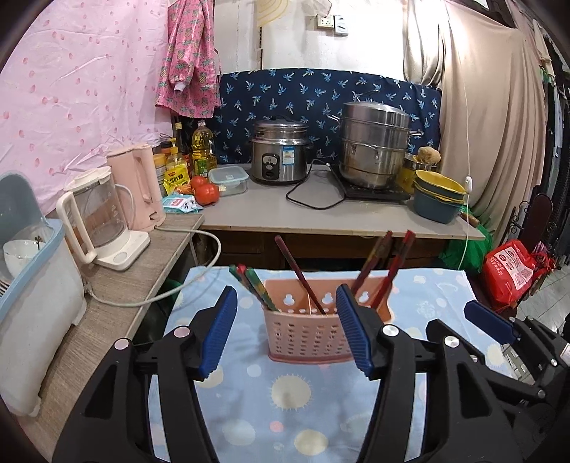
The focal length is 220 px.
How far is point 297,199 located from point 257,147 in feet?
0.895

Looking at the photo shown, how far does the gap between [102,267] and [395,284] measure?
0.725m

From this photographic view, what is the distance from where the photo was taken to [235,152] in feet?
3.750

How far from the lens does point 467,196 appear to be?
596mm

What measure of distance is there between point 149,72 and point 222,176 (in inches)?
25.50

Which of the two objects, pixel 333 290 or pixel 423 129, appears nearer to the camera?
pixel 333 290

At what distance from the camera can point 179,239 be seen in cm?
52.1

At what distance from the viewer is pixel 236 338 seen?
0.361 m

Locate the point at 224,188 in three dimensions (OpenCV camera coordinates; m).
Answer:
(-0.223, -0.157, 0.776)

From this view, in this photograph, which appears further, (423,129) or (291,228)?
(423,129)

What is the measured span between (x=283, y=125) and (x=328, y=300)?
683 millimetres

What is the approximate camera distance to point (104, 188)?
359 millimetres

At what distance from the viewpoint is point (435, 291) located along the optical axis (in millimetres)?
437

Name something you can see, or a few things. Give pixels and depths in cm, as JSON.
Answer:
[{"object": "green-patterned chopsticks", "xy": [255, 289], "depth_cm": 20.1}]

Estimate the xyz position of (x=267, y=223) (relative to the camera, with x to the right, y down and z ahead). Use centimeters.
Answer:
(-5.3, -2.3, 64.7)

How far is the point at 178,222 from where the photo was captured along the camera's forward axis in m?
0.586

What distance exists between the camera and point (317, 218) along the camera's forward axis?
676 millimetres

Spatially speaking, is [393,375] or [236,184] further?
[236,184]
